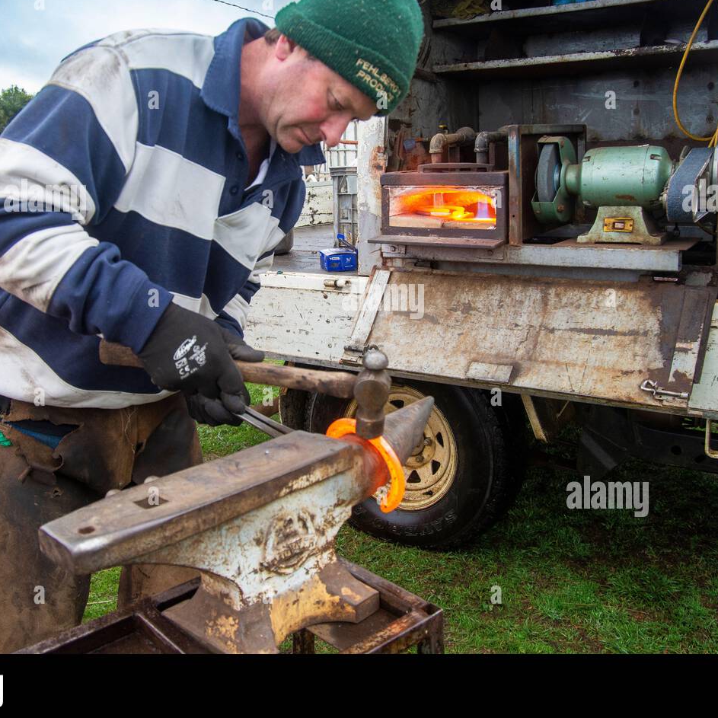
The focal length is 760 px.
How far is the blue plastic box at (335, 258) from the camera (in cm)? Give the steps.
Edges: (319, 260), (357, 258)
Real size ≈ 19.0 cm
Size in the image = √((357 − 319)² + (260 − 258)²) = 38 px
Depth = focal length × real size / size in the image = 760 × 19.0 / 38 = 380.0 cm
